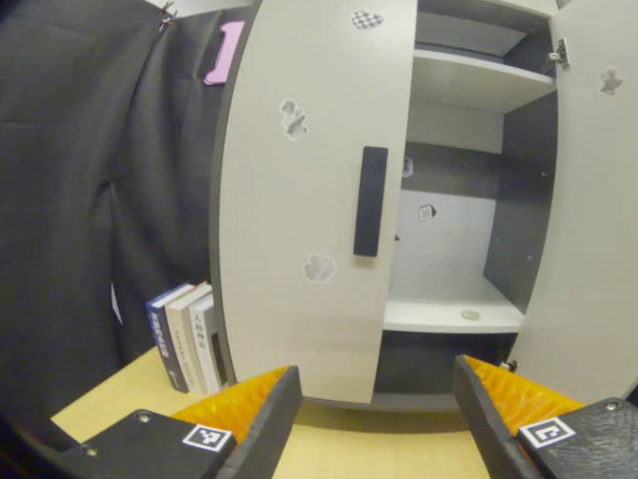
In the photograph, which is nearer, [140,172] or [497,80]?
[497,80]

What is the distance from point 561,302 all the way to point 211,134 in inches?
16.64

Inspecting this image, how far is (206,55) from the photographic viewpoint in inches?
13.58

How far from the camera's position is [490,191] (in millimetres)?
241

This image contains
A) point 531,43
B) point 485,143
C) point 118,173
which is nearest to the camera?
point 531,43

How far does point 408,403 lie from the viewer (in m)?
0.18

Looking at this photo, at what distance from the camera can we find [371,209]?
0.461ft

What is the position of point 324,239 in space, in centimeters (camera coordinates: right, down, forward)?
(0.3, 0.0, 16.0)

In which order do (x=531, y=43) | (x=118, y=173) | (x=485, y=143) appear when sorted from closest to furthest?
(x=531, y=43), (x=485, y=143), (x=118, y=173)

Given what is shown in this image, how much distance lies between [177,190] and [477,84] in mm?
382

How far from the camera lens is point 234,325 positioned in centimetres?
18.6

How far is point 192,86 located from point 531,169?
0.43 metres

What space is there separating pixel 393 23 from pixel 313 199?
126mm

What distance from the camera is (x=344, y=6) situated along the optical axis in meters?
0.13

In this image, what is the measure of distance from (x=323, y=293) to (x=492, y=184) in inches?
7.66

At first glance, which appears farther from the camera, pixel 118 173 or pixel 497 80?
pixel 118 173

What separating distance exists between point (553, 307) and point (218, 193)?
21.3 cm

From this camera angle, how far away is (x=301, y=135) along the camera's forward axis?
0.15 meters

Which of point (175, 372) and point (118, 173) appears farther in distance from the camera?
point (118, 173)

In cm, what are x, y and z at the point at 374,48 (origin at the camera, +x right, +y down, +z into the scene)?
(2.5, -11.8, 13.2)

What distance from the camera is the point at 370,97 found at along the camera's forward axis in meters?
0.14

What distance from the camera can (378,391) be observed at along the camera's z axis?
19.7 centimetres

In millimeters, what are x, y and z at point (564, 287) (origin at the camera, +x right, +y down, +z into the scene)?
(134, 34, 125)
